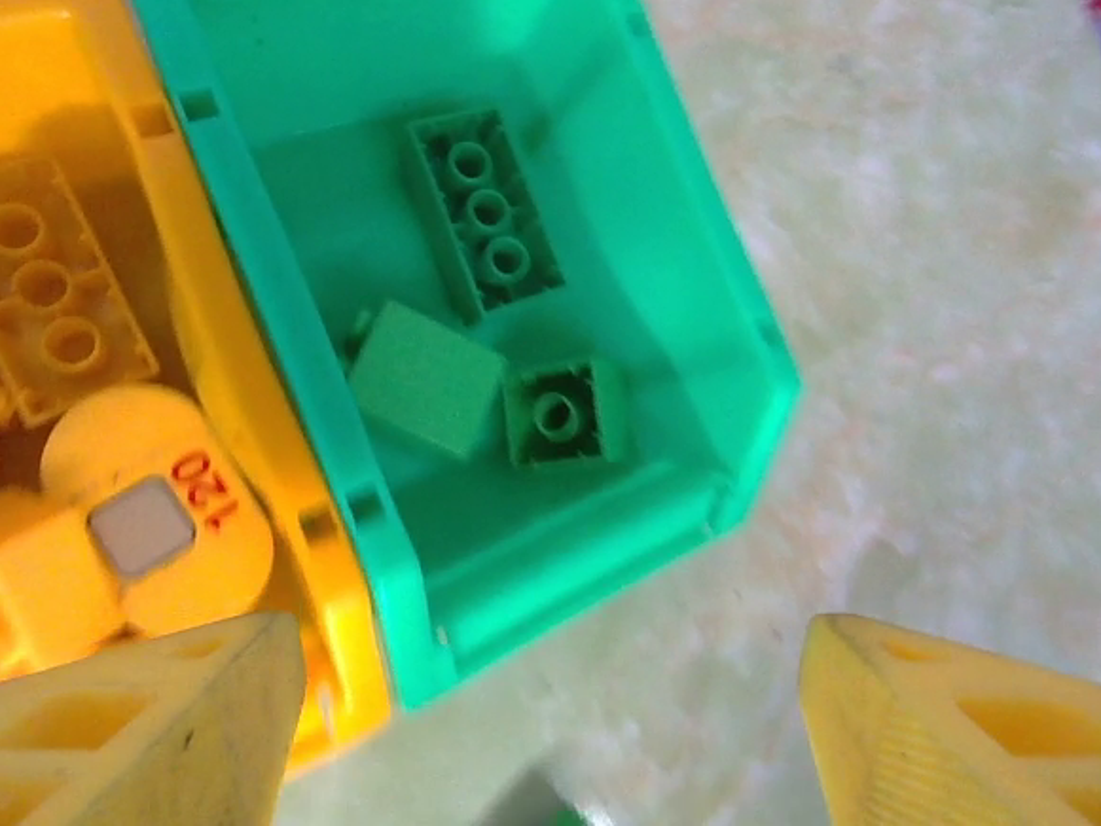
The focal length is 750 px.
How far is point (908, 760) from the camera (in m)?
0.068
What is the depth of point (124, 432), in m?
0.177
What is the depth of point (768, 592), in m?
0.275
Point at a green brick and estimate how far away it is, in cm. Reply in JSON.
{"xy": [421, 379], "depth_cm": 20.4}
